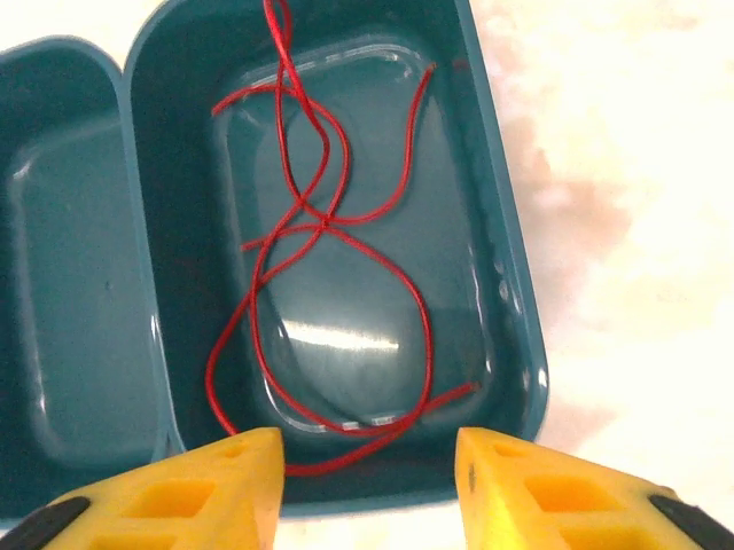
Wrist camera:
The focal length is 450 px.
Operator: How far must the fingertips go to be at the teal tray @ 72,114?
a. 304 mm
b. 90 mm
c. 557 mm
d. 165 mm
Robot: a
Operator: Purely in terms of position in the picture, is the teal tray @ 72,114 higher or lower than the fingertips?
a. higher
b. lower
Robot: a
